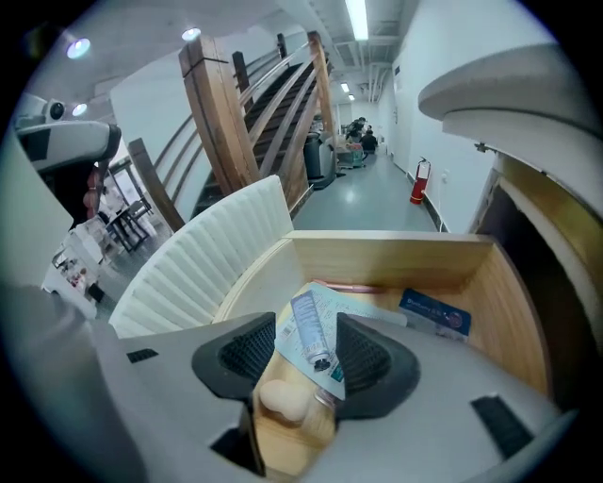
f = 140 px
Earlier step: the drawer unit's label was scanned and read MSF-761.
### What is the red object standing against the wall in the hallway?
A fire extinguisher

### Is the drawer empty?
No, it has items in it.

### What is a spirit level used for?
It is used to check whether a surface is level or upright.

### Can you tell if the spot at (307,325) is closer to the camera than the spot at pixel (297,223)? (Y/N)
Y.

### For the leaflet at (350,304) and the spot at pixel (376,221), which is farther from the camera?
The spot at pixel (376,221).

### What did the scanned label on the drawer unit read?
The label read MSF-761.

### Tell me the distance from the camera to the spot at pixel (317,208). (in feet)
5.2 feet.

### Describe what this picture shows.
A gripper with two dark fingers reaches over an open wooden drawer holding several small items, with a wooden-railed staircase and a long hallway behind it.

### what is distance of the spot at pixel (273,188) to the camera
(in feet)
0.5 feet.

